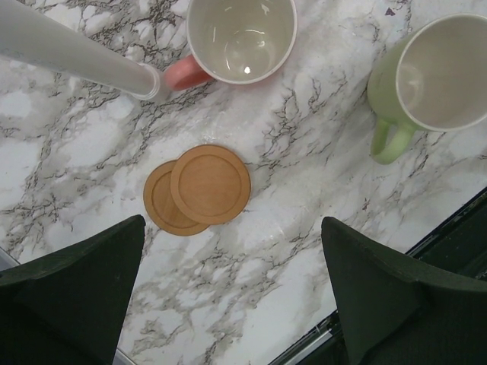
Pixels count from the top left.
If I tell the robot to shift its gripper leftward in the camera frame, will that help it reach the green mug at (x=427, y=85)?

no

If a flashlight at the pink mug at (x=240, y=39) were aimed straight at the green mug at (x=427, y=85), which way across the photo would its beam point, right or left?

right

